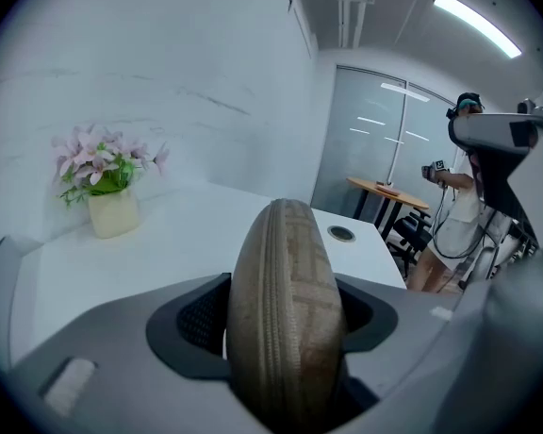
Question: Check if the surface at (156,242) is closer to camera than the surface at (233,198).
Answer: yes

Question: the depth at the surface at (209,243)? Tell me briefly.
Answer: The depth of the surface at (209,243) is 22.3cm.

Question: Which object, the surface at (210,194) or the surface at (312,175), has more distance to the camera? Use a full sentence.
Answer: Seen from the camera, of the surface at (210,194) and the surface at (312,175) the further one is the surface at (312,175).

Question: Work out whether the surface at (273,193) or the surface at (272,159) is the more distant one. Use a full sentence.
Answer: Between the surface at (273,193) and the surface at (272,159), the object deeper in the scene is the surface at (273,193).

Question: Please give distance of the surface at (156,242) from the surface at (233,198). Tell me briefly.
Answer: Straight-line distance, the surface at (156,242) to the surface at (233,198): 24.0cm.

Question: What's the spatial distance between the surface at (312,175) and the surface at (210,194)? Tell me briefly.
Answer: The surface at (312,175) and the surface at (210,194) are 179.6cm apart.

